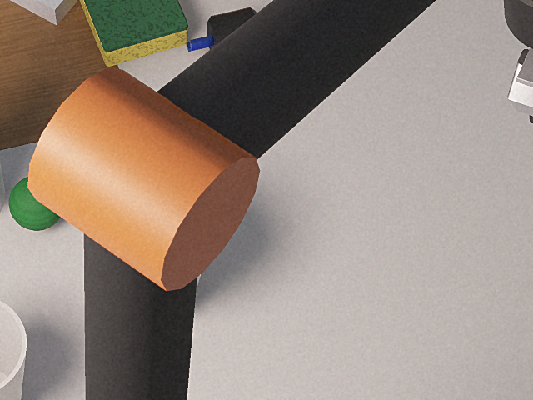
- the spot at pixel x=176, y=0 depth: 1410 millimeters.
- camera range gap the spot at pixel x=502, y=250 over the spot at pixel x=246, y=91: 577 millimeters.
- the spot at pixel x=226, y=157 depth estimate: 708 millimeters.
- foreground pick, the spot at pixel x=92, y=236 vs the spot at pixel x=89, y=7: The spot at pixel x=92, y=236.
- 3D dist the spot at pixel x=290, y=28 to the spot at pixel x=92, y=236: 133 millimeters.
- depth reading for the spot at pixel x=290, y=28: 789 millimeters.
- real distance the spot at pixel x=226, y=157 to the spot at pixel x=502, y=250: 653 millimeters.
